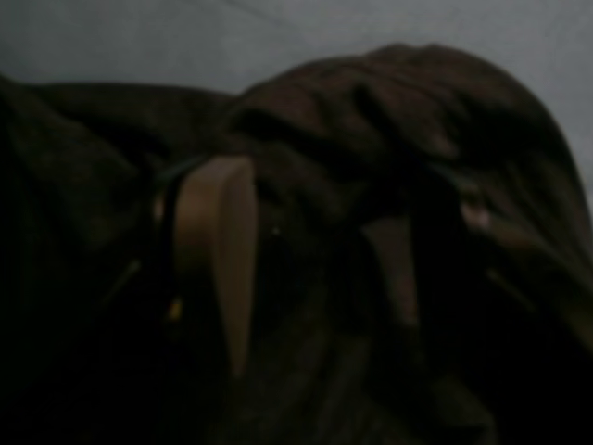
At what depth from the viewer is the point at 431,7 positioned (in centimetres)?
22.3

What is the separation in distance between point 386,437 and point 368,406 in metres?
0.011

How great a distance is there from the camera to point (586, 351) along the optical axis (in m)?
0.060

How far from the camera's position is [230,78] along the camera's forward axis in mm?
213

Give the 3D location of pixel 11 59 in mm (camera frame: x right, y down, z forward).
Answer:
(-116, -67, 216)

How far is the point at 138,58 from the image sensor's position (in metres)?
0.215

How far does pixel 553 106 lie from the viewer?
213 mm

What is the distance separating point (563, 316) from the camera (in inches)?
2.57

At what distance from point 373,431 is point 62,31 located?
19.8 cm

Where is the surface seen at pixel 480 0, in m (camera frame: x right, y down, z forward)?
(0.084, -0.101, 0.225)

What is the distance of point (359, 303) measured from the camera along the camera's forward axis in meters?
0.166

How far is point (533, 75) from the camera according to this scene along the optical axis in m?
0.216

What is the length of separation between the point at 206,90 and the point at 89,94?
4.4 centimetres

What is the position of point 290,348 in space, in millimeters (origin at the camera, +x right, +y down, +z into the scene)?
(-2, 40, 161)

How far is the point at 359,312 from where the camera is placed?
16.6 centimetres

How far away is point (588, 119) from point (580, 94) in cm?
1.2
